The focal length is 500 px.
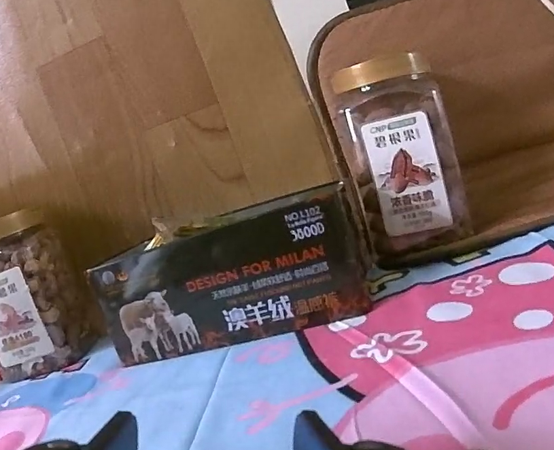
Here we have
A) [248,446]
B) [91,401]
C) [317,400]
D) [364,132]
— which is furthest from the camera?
[364,132]

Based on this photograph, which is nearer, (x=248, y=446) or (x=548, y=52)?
(x=248, y=446)

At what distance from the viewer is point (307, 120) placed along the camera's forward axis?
0.520 m

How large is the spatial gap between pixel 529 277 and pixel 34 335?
0.408 m

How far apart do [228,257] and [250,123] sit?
0.221 m

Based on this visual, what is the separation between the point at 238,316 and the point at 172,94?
0.900 ft

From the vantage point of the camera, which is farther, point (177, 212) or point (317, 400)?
point (177, 212)

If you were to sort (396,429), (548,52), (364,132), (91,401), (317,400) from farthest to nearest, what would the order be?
(548,52) → (364,132) → (91,401) → (317,400) → (396,429)

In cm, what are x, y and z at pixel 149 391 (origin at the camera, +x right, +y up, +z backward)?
(-8.3, -10.9, -31.3)

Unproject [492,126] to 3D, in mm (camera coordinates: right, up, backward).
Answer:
(226, 109, -491)

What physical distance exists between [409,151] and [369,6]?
18.4cm

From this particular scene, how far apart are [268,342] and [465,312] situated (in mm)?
132

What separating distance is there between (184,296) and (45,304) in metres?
0.161

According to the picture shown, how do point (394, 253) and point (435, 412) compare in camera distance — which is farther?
point (394, 253)

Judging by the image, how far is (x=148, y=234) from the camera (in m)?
0.546

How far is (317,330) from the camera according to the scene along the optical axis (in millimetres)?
331

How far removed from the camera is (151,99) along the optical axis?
1.693 feet

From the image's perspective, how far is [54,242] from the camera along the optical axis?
46.8cm

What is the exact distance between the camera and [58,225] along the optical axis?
0.545m

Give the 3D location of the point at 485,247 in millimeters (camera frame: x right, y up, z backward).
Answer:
(167, -13, -381)

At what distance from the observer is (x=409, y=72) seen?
405 mm

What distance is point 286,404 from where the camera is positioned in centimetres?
24.4

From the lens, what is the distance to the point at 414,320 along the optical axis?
0.293 metres
